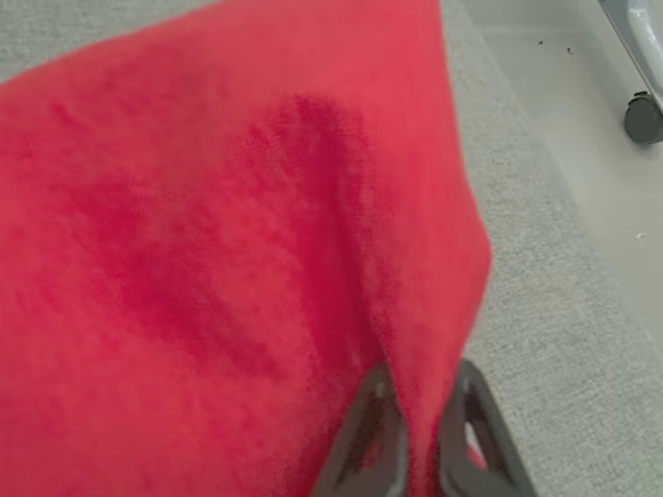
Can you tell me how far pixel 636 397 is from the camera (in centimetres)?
22.2

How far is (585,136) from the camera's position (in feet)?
2.82

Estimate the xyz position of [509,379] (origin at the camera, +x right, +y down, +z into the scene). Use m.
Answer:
(0.055, 0.040, 0.207)

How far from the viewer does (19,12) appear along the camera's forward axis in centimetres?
22.5

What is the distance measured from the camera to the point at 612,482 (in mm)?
203

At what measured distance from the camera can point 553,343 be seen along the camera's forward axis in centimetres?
22.2

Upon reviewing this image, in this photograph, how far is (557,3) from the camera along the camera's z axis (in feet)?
3.14

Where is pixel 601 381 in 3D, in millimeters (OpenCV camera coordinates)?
(89, 44, 221)

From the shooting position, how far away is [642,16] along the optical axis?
2.675 ft

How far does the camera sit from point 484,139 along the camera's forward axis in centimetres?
25.9

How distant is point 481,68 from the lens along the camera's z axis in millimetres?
286

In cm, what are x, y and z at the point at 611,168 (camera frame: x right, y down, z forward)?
(34.5, -9.9, 84.6)
